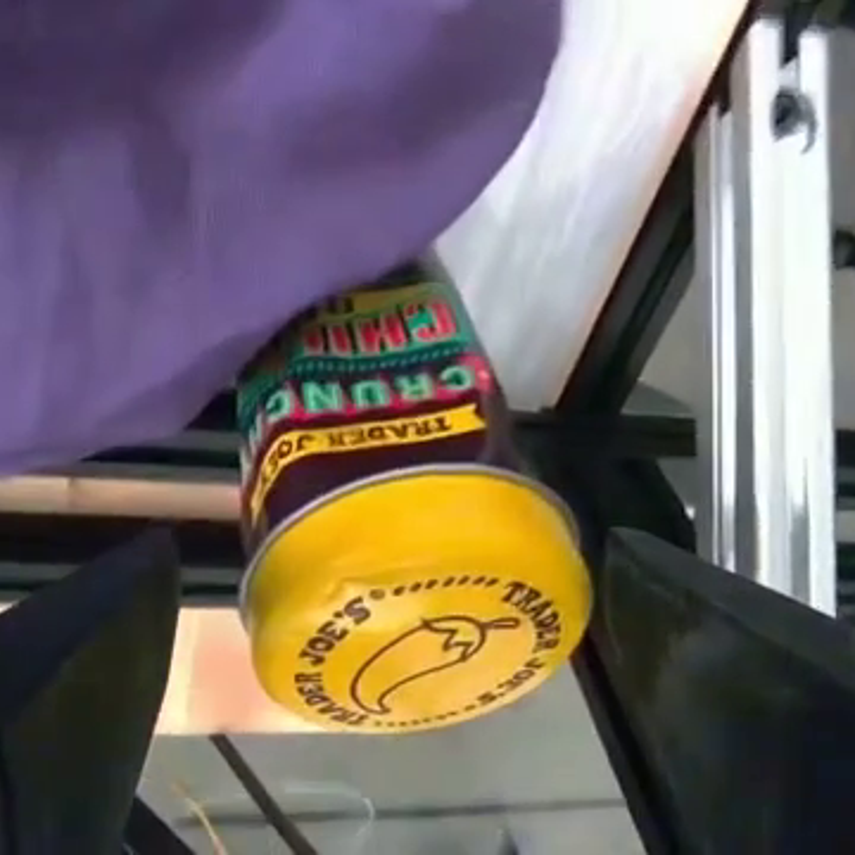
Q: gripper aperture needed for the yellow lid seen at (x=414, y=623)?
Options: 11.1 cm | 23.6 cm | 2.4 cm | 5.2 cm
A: 5.2 cm
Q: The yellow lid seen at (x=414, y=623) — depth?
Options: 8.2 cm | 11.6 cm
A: 11.6 cm
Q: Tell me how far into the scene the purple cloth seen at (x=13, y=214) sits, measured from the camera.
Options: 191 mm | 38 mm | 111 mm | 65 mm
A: 111 mm
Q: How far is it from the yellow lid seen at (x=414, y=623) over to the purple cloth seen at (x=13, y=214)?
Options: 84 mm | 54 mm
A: 84 mm
